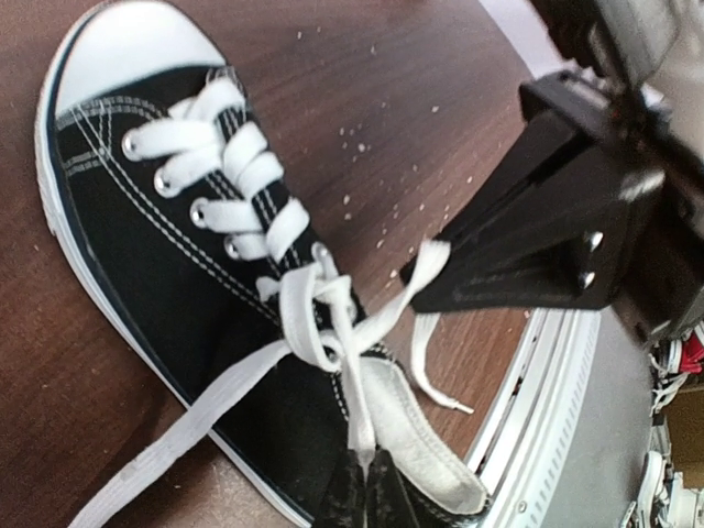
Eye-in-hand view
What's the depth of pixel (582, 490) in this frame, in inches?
Pixel (582, 490) sits about 11.6 inches away.
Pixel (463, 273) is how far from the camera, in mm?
I'd say 114 millimeters.
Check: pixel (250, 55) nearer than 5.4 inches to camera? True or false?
False.
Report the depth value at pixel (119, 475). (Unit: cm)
About 10.0 centimeters from the camera.
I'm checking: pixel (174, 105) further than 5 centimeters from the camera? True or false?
True.
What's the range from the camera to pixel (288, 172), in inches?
The camera is 7.1 inches from pixel (288, 172).
